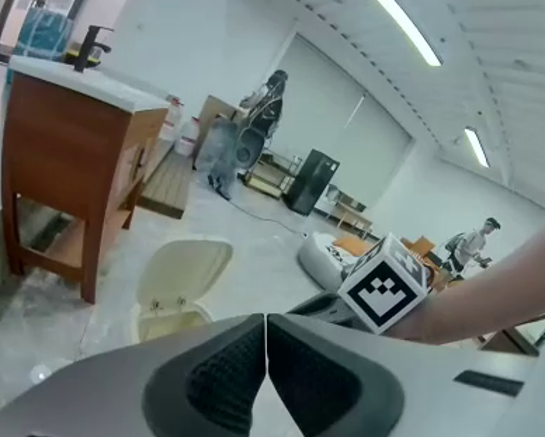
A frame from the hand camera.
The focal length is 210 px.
Pixel 271,89 appears at a camera distance of 6.8 feet.
From the lens, pixel 159,148 is about 6.9 feet away.
As for pixel 200,203 and pixel 278,148, the farther away is pixel 278,148.
Between pixel 374,287 and pixel 124,52, the one closer to the camera is pixel 374,287.
In camera coordinates, pixel 417,283 has a depth of 0.6 feet.
